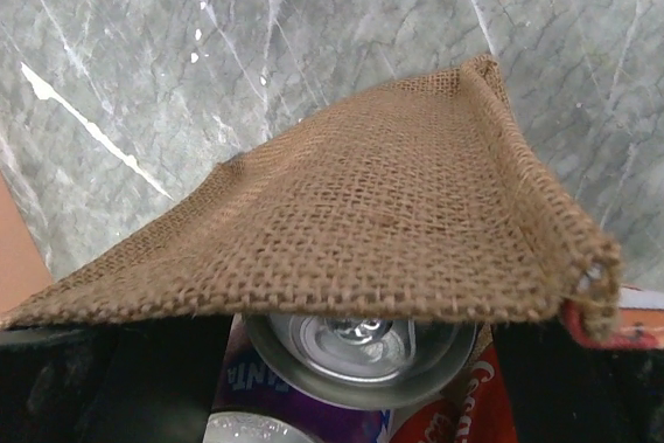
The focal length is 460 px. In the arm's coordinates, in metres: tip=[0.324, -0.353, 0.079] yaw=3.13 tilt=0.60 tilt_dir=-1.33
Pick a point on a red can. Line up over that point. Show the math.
Red can: pixel (421, 426)
Going straight down, the gripper lands at: (368, 240)
Gap right in the image ~ 0.019 m
Gap up in the image ~ -0.099 m
Image right, in the arm's axes = (cos(yaw), sin(yaw)) = (cos(3.13), sin(3.13)) = (-1.000, 0.012)
Image up, in the arm's axes = (-sin(yaw), cos(yaw)) = (-0.012, -1.000)
Move = gap right * image right + gap up * image up = 0.019 * (-1.000, 0.012) + (-0.099) * (-0.012, -1.000) = (-0.018, 0.099) m
New position = tip + move = (0.324, -0.353) + (-0.018, 0.099) = (0.306, -0.254) m
Distance to move = sqrt((-0.018)**2 + 0.099**2) = 0.101 m
Lined up before moving (within 0.02 m)? 0.101 >= 0.02, so no
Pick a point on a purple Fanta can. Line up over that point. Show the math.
Purple Fanta can: pixel (351, 434)
Going straight down, the gripper lands at: (368, 240)
Gap right in the image ~ 0.002 m
Gap up in the image ~ -0.042 m
Image right, in the arm's axes = (cos(yaw), sin(yaw)) = (cos(3.13), sin(3.13)) = (-1.000, 0.012)
Image up, in the arm's axes = (-sin(yaw), cos(yaw)) = (-0.012, -1.000)
Move = gap right * image right + gap up * image up = 0.002 * (-1.000, 0.012) + (-0.042) * (-0.012, -1.000) = (-0.001, 0.042) m
New position = tip + move = (0.324, -0.353) + (-0.001, 0.042) = (0.323, -0.311) m
Distance to move = sqrt((-0.001)**2 + 0.042**2) = 0.042 m
Lined up before moving (within 0.02 m)? 0.042 >= 0.02, so no
